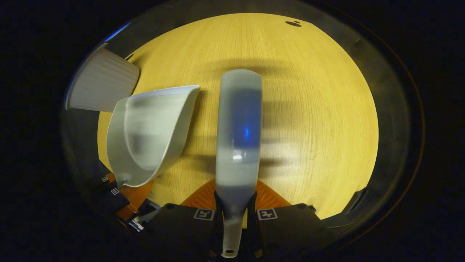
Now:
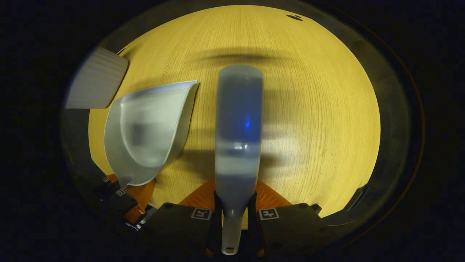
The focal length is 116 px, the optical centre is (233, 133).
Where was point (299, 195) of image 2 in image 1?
[292, 196]
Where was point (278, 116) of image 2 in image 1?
[271, 124]
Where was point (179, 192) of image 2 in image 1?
[182, 191]
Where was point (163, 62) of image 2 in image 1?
[172, 73]
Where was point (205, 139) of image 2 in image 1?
[208, 143]
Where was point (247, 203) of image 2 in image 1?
on the gripper
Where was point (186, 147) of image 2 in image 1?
[192, 149]
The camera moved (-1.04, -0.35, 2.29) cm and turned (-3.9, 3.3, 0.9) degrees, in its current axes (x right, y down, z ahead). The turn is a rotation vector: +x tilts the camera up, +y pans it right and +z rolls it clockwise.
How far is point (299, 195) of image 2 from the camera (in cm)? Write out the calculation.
Match in image 1: (292, 196)
Lens distortion: too large to triangulate
Depth by eye ≈ 12.6 cm
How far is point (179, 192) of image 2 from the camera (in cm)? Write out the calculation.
Match in image 1: (182, 191)
Lens distortion: too large to triangulate
Depth by eye ≈ 14.7 cm
